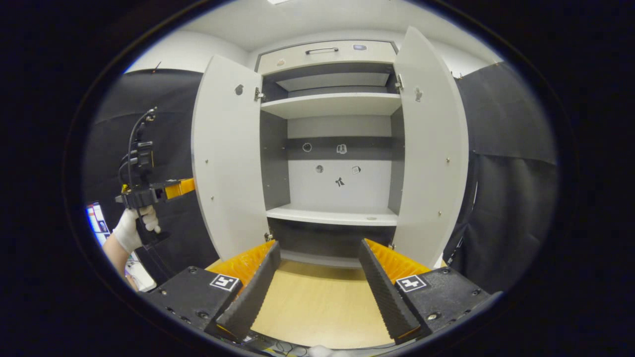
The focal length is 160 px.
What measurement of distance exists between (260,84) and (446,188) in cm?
63.1

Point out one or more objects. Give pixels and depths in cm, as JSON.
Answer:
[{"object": "wood floor", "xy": [317, 302], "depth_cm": 49.3}]

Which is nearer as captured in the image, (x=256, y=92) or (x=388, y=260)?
(x=388, y=260)

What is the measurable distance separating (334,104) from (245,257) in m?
0.545

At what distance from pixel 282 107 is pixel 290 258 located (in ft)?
2.350

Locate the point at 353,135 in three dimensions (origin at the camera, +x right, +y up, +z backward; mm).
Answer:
(165, 254, -718)

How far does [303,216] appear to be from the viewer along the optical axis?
0.568 meters

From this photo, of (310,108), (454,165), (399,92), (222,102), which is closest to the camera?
(454,165)

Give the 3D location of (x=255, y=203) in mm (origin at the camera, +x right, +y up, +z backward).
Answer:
(-219, -80, -512)

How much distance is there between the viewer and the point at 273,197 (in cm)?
66.6

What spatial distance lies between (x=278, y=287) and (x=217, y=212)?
21.19 inches

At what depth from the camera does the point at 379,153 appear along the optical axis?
0.712m

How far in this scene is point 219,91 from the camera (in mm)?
274

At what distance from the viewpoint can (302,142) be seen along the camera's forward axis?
30.67 inches

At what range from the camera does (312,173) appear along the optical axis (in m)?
0.812

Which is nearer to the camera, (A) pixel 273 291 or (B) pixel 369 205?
(A) pixel 273 291

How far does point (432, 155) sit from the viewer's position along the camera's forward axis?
24.0 cm

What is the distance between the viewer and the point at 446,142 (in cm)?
18.1
